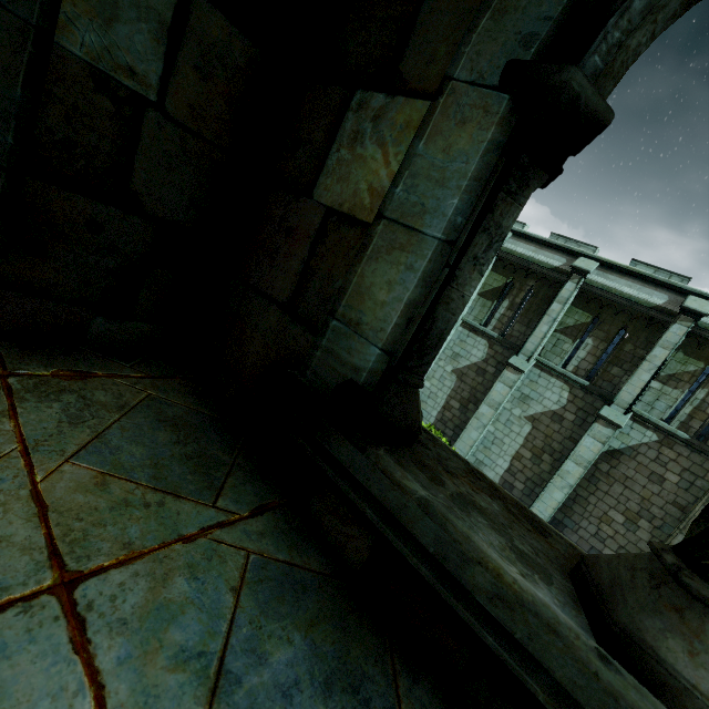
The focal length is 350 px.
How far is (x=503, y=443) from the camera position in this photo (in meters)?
15.3

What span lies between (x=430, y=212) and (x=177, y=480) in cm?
120

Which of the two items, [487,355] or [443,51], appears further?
[487,355]

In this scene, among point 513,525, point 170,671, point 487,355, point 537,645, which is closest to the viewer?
point 170,671

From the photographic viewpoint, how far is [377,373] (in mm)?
1172

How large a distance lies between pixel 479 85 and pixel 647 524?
16.5 m

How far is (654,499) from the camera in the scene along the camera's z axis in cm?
1241

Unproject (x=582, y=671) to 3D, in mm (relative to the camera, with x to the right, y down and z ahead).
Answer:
(477, 665, 743)

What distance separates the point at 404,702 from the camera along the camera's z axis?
0.89 meters

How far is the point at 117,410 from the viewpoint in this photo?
4.43 ft

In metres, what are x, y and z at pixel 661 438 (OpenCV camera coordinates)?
(10.88, 2.96, 12.55)

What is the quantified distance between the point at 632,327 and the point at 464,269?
15.8 metres

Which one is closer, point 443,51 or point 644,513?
point 443,51

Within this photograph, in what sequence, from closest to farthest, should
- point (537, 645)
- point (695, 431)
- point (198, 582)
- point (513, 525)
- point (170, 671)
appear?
1. point (170, 671)
2. point (537, 645)
3. point (198, 582)
4. point (513, 525)
5. point (695, 431)

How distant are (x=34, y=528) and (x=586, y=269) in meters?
16.4

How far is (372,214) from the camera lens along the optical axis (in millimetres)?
1238

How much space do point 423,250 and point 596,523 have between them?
1631cm

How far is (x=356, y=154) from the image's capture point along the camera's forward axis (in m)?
1.30

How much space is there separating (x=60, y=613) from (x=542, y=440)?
644 inches

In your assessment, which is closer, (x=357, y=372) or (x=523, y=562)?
(x=523, y=562)

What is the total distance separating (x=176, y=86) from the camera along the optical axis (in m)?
1.37

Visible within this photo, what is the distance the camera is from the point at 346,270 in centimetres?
129

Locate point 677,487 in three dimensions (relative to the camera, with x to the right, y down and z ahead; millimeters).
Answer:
(11059, 4572, 12141)
